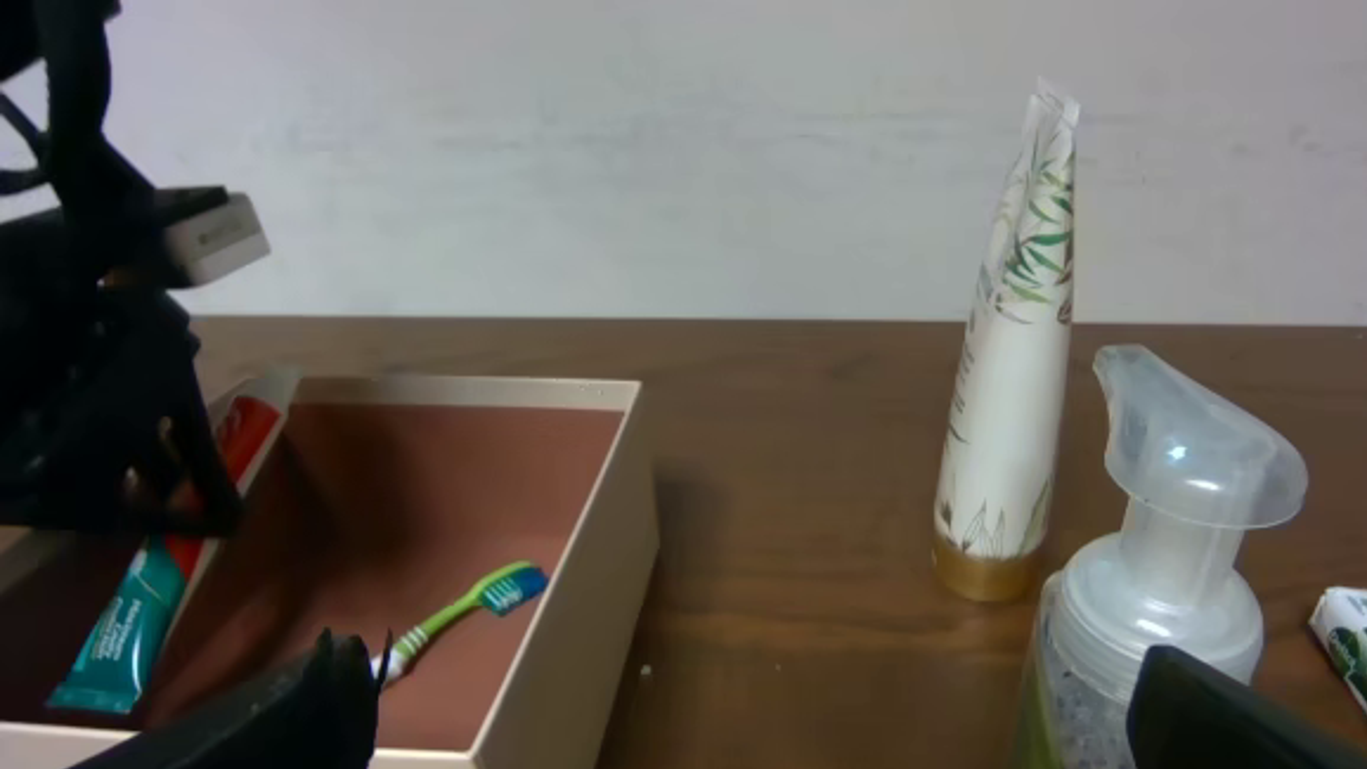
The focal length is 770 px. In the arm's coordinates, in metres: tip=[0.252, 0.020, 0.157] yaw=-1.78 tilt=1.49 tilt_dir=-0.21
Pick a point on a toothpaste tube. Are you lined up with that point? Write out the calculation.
Toothpaste tube: at (102, 687)
Spot straight below the gripper: below the picture
Gap right in the picture ≈ -0.226 m
Gap up in the picture ≈ 0.113 m
Picture right, in the arm's axes = (cos(yaw), sin(yaw)) = (cos(-1.78), sin(-1.78)) = (-0.208, -0.978)
Picture up, in the arm's axes = (-sin(yaw), cos(yaw)) = (0.978, -0.208)
Move = gap right · picture right + gap up · picture up = -0.226 · (-0.208, -0.978) + 0.113 · (0.978, -0.208) = (0.158, 0.198) m
New position = tip + move = (0.252, 0.020) + (0.158, 0.198) = (0.410, 0.218) m
Distance to move = √(0.158² + 0.198²) = 0.253 m
Lined up (within 0.02 m)? 0.253 ≥ 0.02, so no
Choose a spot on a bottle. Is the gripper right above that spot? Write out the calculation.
Bottle: at (1148, 590)
Spot straight below the gripper: below the picture
Gap right in the picture ≈ 0.081 m
Gap up in the picture ≈ 0.058 m
Picture right, in the arm's axes = (cos(yaw), sin(yaw)) = (cos(-1.78), sin(-1.78)) = (-0.208, -0.978)
Picture up, in the arm's axes = (-sin(yaw), cos(yaw)) = (0.978, -0.208)
Move = gap right · picture right + gap up · picture up = 0.081 · (-0.208, -0.978) + 0.058 · (0.978, -0.208) = (0.040, -0.091) m
New position = tip + move = (0.252, 0.020) + (0.040, -0.091) = (0.292, -0.071) m
Distance to move = √(0.040² + (-0.091)²) = 0.099 m
Lined up (within 0.02 m)? 0.099 ≥ 0.02, so no
